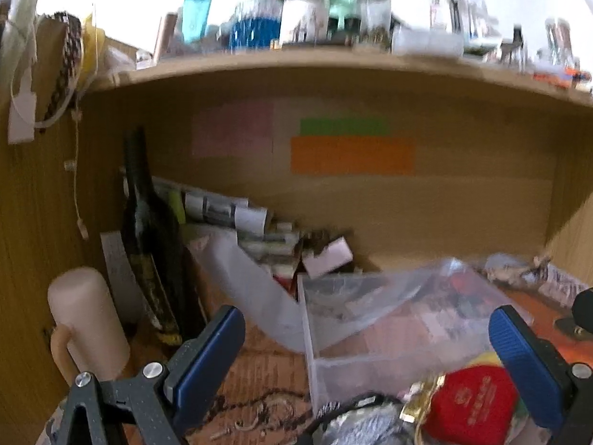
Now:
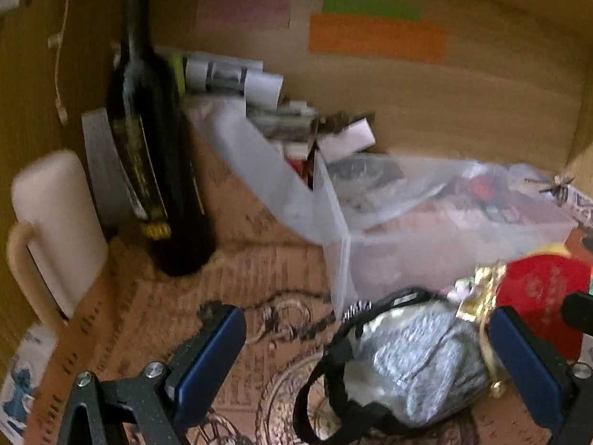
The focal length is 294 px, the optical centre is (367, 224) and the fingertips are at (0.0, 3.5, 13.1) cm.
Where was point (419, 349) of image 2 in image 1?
[363, 442]
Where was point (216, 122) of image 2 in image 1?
[213, 252]
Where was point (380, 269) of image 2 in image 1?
[348, 377]
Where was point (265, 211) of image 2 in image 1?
[256, 327]
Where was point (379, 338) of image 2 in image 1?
[337, 433]
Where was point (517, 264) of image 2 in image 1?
[453, 375]
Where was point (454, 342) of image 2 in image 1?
[393, 438]
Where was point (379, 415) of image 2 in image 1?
out of view
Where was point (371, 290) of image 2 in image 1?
[344, 391]
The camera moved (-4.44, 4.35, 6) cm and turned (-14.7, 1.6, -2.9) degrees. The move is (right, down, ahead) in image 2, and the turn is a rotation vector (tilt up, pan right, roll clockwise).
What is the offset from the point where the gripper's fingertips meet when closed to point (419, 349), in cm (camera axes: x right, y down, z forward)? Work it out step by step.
Same point in image 1: (363, 442)
Lens distortion: too large to triangulate
Depth by eye ≈ 15.1 cm
Right of the camera ≈ 2.9 cm
Down from the camera ≈ 6.9 cm
Offset = (right, down, depth) - fingertips = (2.9, 6.9, 15.1) - (0.0, 3.5, 13.1) = (2.9, 3.4, 2.0) cm
Between the fingers? no
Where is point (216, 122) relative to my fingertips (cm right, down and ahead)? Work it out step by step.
Same point in image 1: (213, 252)
Lens distortion: too large to triangulate
Depth by eye ≈ 25.7 cm
Right of the camera ≈ -15.3 cm
Down from the camera ≈ -10.4 cm
Offset = (right, down, depth) - fingertips = (-15.3, -10.4, 25.7) - (0.0, 3.5, 13.1) = (-15.3, -13.9, 12.6) cm
Between the fingers? no
